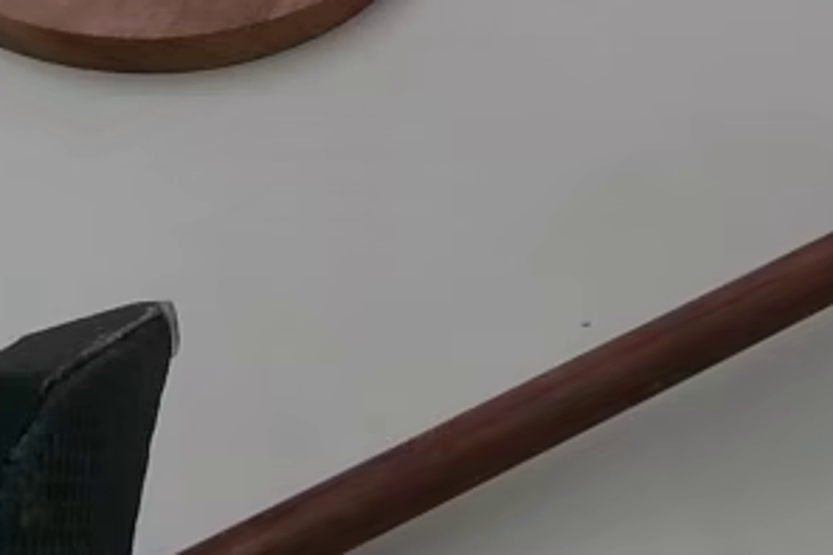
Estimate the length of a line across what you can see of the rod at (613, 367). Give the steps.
Actual span ≈ 1.1 cm
Edge pixels: (602, 344), (632, 405)
Span in the image = sqrt((632 - 602)^2 + (405 - 344)^2) = 68 px
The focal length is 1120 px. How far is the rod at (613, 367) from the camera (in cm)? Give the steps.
Depth = focal length * actual span / span in the image = 1120 * 1.1 / 68 = 18.1 cm
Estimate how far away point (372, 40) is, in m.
0.265
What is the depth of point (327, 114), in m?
0.251
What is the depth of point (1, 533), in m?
0.066
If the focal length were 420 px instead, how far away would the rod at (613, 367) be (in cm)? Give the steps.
Depth = focal length * actual span / span in the image = 420 * 1.1 / 68 = 6.8 cm
